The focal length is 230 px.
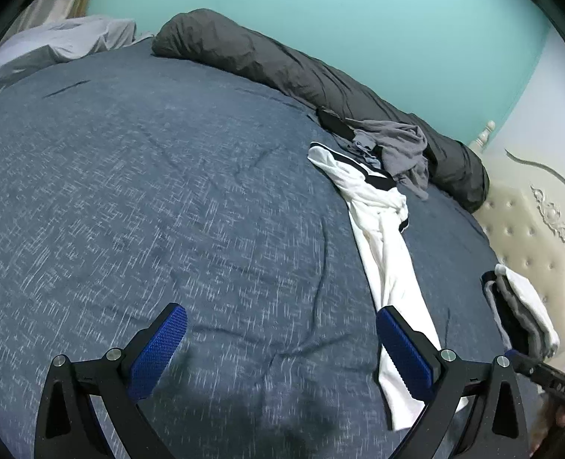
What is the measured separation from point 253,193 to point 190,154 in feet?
0.375

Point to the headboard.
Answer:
(533, 221)

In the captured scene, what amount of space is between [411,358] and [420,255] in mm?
442

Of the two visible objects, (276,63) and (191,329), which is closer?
(191,329)

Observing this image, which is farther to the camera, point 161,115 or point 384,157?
point 384,157

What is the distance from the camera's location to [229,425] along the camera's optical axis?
124 millimetres

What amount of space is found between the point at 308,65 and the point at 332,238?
81.2 centimetres

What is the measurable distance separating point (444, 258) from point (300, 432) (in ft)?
1.807

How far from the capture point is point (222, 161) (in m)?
0.329

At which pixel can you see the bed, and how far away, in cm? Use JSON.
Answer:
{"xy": [169, 191], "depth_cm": 24.6}

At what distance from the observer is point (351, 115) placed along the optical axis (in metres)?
0.798

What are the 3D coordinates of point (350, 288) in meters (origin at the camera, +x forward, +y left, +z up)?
(0.279, -0.088, -0.075)

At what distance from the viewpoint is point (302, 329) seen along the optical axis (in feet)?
0.711

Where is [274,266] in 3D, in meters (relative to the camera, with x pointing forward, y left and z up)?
(0.251, 0.009, -0.041)

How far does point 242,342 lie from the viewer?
18.3cm

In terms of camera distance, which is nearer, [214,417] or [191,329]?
[214,417]

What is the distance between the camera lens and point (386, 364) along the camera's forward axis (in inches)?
8.28

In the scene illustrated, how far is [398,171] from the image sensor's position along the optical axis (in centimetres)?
66.3

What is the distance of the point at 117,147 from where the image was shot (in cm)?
24.9
